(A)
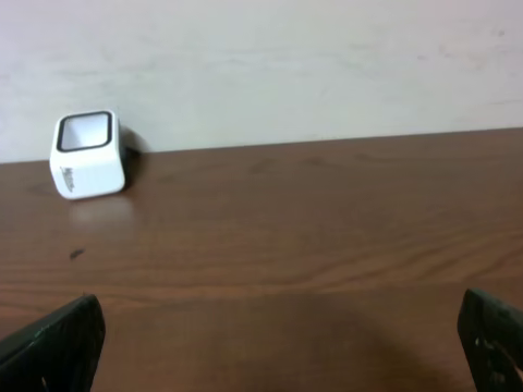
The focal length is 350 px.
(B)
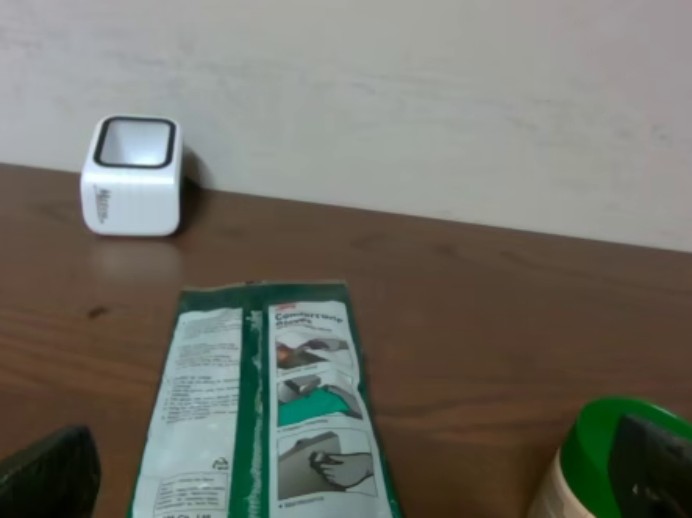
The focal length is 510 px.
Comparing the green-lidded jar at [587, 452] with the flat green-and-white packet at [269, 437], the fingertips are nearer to the green-lidded jar.
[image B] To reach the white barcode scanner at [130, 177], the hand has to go left.
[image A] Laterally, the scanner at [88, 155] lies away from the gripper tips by 0.245 m left.
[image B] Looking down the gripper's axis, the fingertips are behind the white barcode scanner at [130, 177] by 0.397 m.
